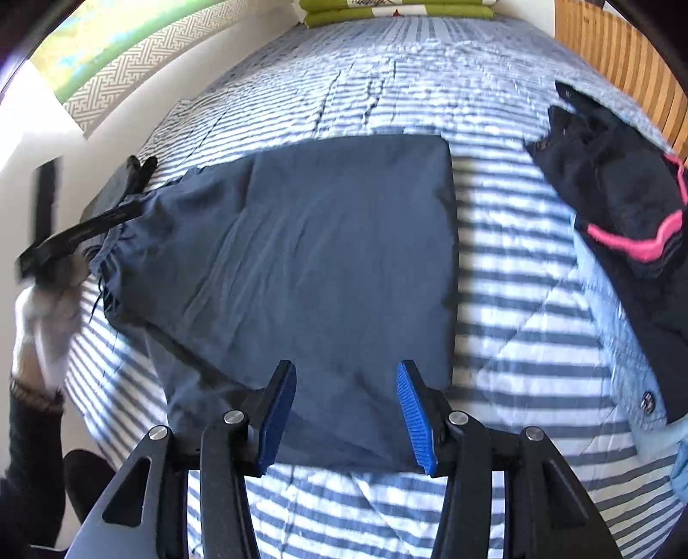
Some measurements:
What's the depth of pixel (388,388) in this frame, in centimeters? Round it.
15 cm
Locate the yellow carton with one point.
This image doesn't seem to have a yellow carton in it.
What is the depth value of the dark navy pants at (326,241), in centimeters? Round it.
20 cm
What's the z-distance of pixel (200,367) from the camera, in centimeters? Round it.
18 cm
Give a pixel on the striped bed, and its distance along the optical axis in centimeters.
(516,343), 14 cm
